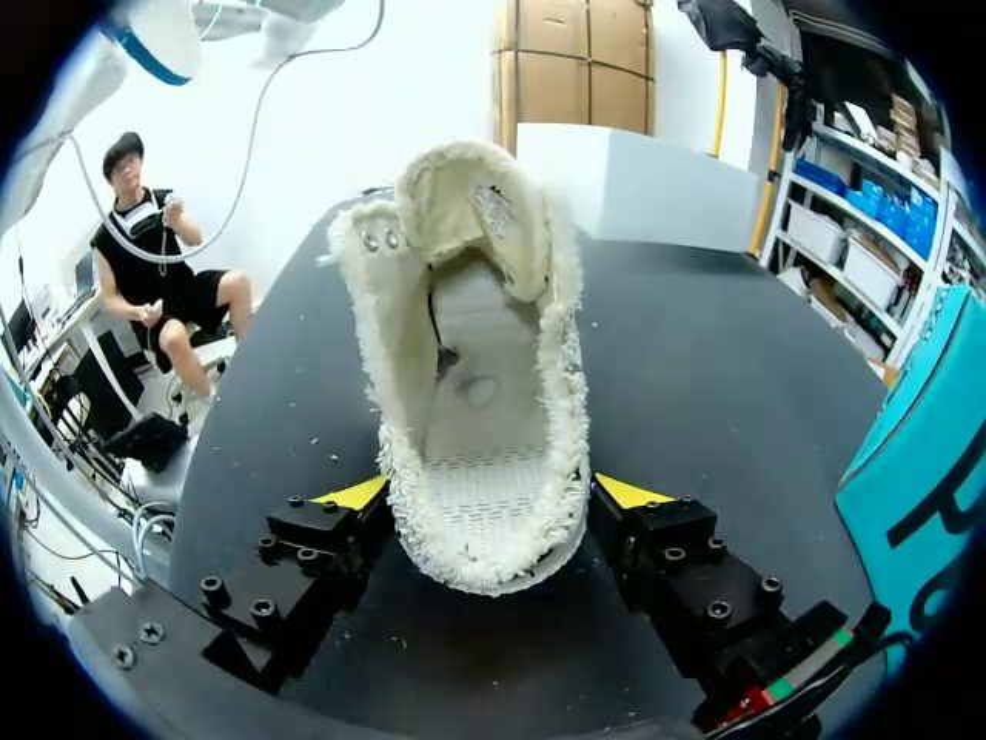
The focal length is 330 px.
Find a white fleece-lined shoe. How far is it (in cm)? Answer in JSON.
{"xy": [447, 245], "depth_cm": 14.4}
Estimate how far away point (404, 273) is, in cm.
12.8
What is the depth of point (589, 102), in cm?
107.4
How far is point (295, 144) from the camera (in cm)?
103.6
